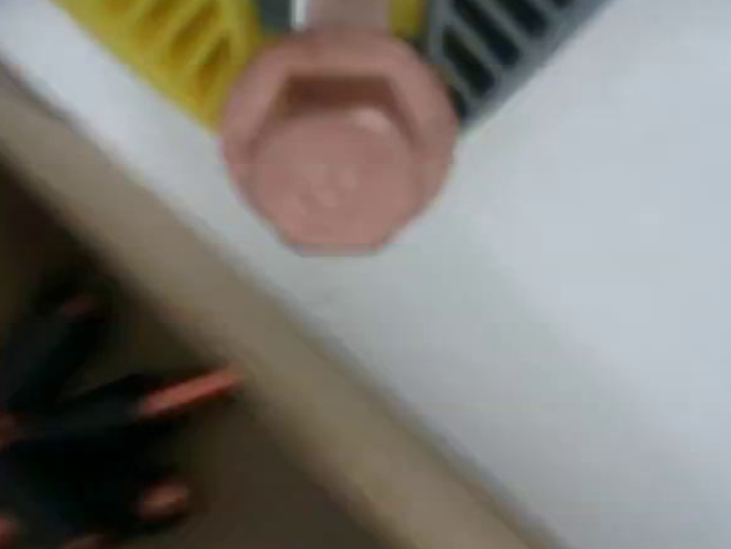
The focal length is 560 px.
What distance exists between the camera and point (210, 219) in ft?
0.789

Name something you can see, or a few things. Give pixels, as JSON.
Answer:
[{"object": "bolt", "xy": [339, 153]}]

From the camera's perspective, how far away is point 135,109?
23.4 cm

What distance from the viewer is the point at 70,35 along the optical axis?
0.227 metres

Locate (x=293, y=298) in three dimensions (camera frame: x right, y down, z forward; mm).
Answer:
(-32, 11, 250)

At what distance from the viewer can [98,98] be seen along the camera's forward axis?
230mm

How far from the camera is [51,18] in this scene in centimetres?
22.5

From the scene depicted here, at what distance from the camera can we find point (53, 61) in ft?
0.739

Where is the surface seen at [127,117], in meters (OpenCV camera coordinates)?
(-0.098, -0.065, 0.233)

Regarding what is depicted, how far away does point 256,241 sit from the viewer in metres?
0.247

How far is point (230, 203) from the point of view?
244 millimetres
